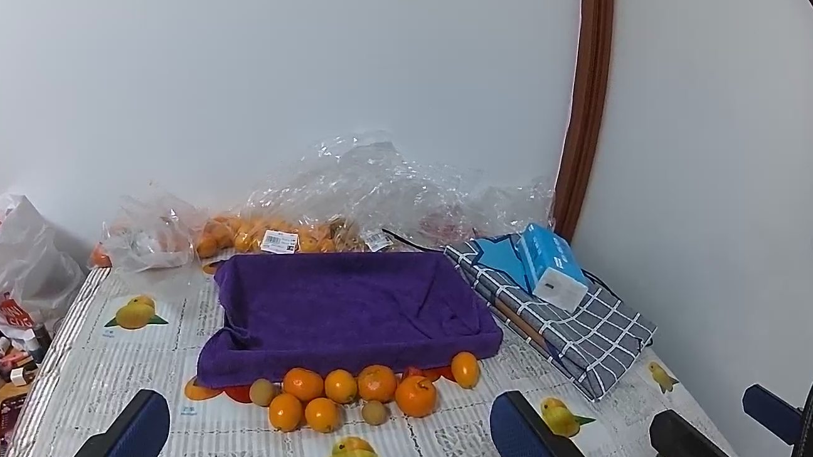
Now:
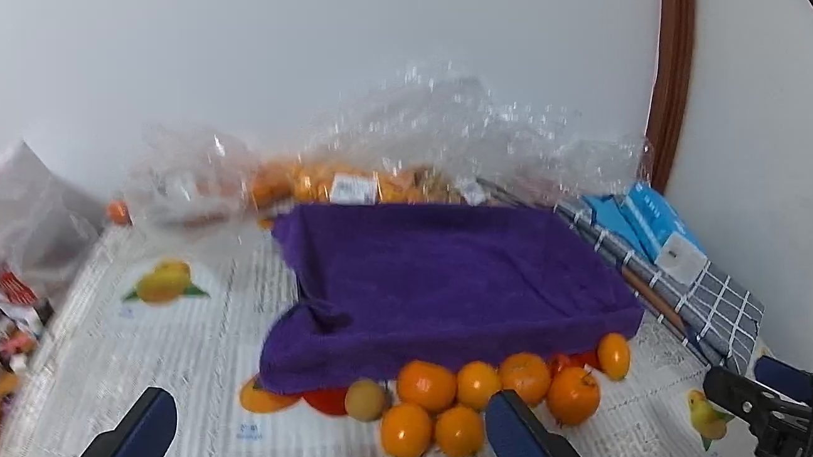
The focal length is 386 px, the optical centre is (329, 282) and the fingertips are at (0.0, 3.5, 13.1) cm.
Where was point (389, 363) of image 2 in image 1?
[283, 370]
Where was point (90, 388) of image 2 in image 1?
[85, 385]
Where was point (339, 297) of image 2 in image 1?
[256, 325]
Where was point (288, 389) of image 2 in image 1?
[214, 385]
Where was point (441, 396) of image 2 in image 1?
[311, 391]
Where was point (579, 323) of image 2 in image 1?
[432, 344]
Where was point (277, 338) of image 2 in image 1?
[208, 351]
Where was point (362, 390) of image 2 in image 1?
[260, 386]
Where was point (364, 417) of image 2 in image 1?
[261, 403]
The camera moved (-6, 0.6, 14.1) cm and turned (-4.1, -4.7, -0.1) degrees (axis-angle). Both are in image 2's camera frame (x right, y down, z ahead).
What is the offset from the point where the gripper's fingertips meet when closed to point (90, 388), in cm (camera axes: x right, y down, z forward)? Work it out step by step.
In image 1: (85, 385)
Lens distortion: too large to triangulate
Estimated depth ≈ 24.6 cm
Right of the camera ≈ -18.3 cm
Down from the camera ≈ 8.2 cm
Offset = (right, down, depth) − fingertips = (-18.3, 8.2, 24.6) − (0.0, 3.5, 13.1) = (-18.3, 4.7, 11.5) cm
Between the fingers? no
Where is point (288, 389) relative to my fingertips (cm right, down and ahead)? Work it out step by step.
In image 1: (214, 385)
Lens distortion: too large to triangulate
Estimated depth ≈ 25.5 cm
Right of the camera ≈ -2.8 cm
Down from the camera ≈ 7.3 cm
Offset = (right, down, depth) − fingertips = (-2.8, 7.3, 25.5) − (0.0, 3.5, 13.1) = (-2.8, 3.8, 12.4) cm
Between the fingers? no
